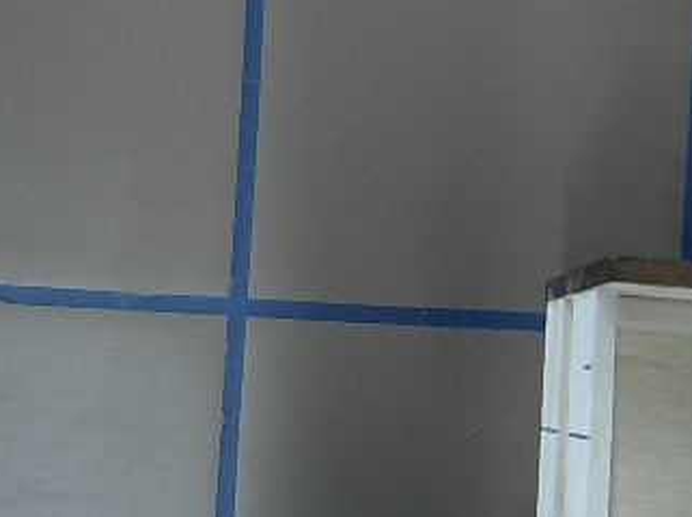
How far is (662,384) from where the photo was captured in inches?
17.04

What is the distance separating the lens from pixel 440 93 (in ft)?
1.786

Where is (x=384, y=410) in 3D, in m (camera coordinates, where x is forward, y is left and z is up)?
(0.536, -0.021, -0.082)

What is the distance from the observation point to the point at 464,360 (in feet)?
1.774

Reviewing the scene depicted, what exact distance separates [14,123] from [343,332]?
20.9 cm

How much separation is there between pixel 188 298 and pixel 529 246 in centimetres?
18.5

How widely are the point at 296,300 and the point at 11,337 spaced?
0.503ft

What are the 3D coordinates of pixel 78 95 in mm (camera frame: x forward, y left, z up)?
(527, 143, 87)

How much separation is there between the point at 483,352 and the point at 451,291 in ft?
0.121

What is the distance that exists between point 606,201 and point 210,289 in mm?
219

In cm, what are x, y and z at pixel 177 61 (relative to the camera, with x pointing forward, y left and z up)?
(53.3, 9.0, 10.6)

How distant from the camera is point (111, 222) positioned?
526mm

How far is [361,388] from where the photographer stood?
21.08 inches

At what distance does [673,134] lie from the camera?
555 mm

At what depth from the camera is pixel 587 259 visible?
549 millimetres

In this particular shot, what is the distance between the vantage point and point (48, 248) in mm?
523

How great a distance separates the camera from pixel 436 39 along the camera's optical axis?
1.788ft

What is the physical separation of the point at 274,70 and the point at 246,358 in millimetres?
156
